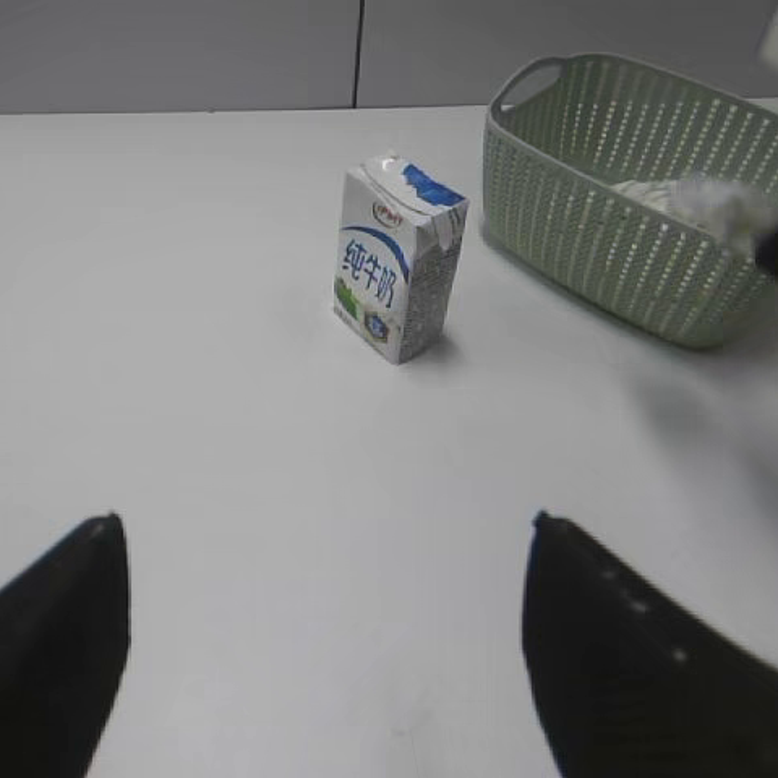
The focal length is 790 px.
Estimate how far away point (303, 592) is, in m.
0.381
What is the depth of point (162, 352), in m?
0.492
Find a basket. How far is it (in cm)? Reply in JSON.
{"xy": [600, 211], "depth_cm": 47.8}
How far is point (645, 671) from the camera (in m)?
0.081
